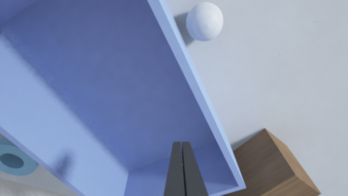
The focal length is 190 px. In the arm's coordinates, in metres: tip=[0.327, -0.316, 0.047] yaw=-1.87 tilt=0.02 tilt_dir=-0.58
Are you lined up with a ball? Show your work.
Ball: at (204, 22)
Going straight down, the gripper lands at: (176, 75)
Offset right in the picture ≈ 0.023 m
Offset up in the picture ≈ 0.066 m
Picture right, in the arm's axes = (cos(yaw), sin(yaw)) = (cos(-1.87), sin(-1.87)) = (-0.295, -0.956)
Picture up, in the arm's axes = (-sin(yaw), cos(yaw)) = (0.956, -0.295)
Move = offset right × picture right + offset up × picture up = 0.023 × (-0.295, -0.956) + 0.066 × (0.956, -0.295) = (0.056, -0.041) m
New position = tip + move = (0.327, -0.316) + (0.056, -0.041) = (0.383, -0.357) m
Distance to move = √(0.056² + (-0.041)²) = 0.069 m
Lined up (within 0.02 m)? 0.069 ≥ 0.02, so no
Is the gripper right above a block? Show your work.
Block: at (271, 169)
Going straight down, the gripper lands at: (176, 75)
Offset right in the picture ≈ 0.119 m
Offset up in the picture ≈ -0.099 m
Picture right, in the arm's axes = (cos(yaw), sin(yaw)) = (cos(-1.87), sin(-1.87)) = (-0.295, -0.956)
Picture up, in the arm's axes = (-sin(yaw), cos(yaw)) = (0.956, -0.295)
Move = offset right × picture right + offset up × picture up = 0.119 × (-0.295, -0.956) + (-0.099) × (0.956, -0.295) = (-0.130, -0.085) m
New position = tip + move = (0.327, -0.316) + (-0.130, -0.085) = (0.197, -0.401) m
Distance to move = √((-0.130)² + (-0.085)²) = 0.155 m
Lined up (within 0.02 m)? 0.155 ≥ 0.02, so no
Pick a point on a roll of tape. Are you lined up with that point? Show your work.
Roll of tape: at (13, 161)
Going straight down, the gripper lands at: (176, 75)
Offset right in the picture ≈ -0.245 m
Offset up in the picture ≈ -0.143 m
Picture right, in the arm's axes = (cos(yaw), sin(yaw)) = (cos(-1.87), sin(-1.87)) = (-0.295, -0.956)
Picture up, in the arm's axes = (-sin(yaw), cos(yaw)) = (0.956, -0.295)
Move = offset right × picture right + offset up × picture up = -0.245 × (-0.295, -0.956) + (-0.143) × (0.956, -0.295) = (-0.064, 0.276) m
New position = tip + move = (0.327, -0.316) + (-0.064, 0.276) = (0.263, -0.040) m
Distance to move = √((-0.064)² + 0.276²) = 0.283 m
Lined up (within 0.02 m)? 0.283 ≥ 0.02, so no
